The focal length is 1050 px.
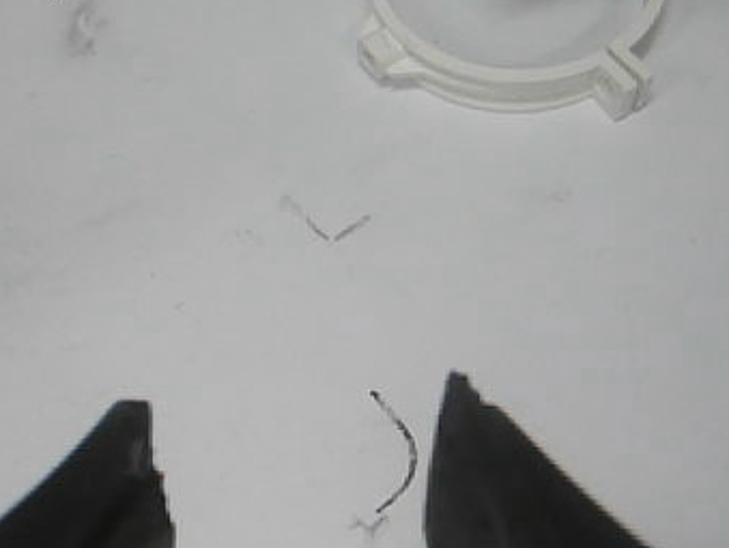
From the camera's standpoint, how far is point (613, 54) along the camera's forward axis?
40.7 cm

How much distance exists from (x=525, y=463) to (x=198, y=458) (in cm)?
26.6

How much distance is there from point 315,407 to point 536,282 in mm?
92

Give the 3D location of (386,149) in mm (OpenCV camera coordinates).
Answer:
(8, -49, 412)

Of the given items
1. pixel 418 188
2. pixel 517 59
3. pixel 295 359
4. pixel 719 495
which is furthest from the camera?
pixel 517 59

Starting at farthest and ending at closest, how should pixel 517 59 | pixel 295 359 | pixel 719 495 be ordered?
pixel 517 59
pixel 295 359
pixel 719 495

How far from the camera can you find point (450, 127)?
41.6 cm

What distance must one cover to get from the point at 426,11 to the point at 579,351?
16.1cm

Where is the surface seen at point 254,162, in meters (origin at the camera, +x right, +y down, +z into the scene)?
(-0.043, -0.044, 0.411)

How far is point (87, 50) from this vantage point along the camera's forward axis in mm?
437

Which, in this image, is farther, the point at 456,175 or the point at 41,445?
the point at 456,175

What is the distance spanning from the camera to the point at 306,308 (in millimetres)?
382

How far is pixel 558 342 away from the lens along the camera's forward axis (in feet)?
1.23

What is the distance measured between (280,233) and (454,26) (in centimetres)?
11.9

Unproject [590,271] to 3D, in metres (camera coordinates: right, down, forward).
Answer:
(0.081, -0.001, 0.387)

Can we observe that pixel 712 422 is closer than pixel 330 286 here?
Yes

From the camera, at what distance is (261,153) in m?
0.41

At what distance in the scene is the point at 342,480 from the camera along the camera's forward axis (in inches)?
13.94

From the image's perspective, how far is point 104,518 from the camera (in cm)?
9.3

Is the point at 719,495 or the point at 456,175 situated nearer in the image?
the point at 719,495

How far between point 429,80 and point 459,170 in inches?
1.59

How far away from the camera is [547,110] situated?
1.374ft

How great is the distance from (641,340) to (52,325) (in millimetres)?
210
